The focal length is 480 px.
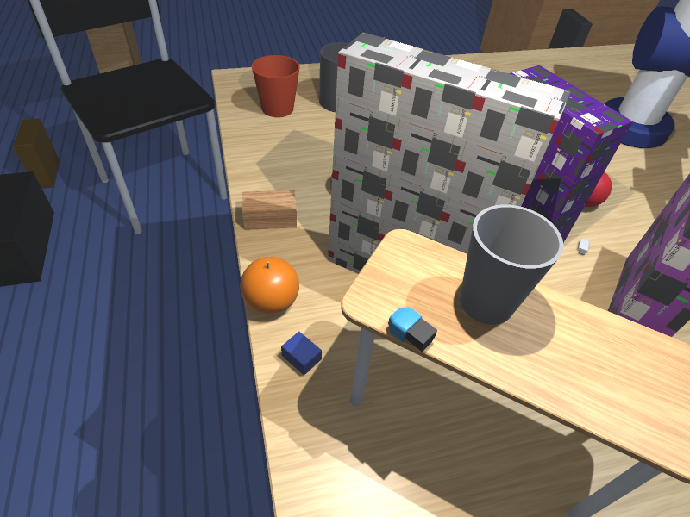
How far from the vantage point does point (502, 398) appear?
54.3 cm

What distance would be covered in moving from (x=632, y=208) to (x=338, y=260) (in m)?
0.496

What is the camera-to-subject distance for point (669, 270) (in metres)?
0.497

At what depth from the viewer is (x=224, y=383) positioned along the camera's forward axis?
1535 millimetres

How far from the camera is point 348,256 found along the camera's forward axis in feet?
2.091

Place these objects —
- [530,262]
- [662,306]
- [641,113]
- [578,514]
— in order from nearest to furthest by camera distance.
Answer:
[530,262]
[578,514]
[662,306]
[641,113]

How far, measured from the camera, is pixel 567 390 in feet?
1.220

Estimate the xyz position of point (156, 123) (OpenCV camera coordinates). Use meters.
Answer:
(-0.654, -0.468, 1.682)

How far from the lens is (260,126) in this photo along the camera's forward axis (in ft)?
2.858

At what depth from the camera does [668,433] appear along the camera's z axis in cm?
35.4

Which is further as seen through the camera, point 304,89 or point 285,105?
point 304,89

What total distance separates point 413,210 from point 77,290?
62.96 inches

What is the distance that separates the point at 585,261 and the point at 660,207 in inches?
8.26

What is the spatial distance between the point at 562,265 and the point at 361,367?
1.240 ft

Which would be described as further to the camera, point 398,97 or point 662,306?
point 662,306

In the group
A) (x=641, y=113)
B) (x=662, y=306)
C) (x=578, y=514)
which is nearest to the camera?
(x=578, y=514)

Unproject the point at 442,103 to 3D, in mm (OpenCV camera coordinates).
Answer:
(87, -138, 432)

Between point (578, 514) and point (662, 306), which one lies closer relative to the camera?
point (578, 514)

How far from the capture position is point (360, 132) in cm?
49.6

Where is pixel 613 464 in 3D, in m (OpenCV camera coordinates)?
(0.278, 0.213, 0.501)

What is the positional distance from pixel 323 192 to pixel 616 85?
74.3 centimetres

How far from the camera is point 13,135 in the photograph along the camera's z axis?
2319 mm

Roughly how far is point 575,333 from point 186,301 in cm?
153.4
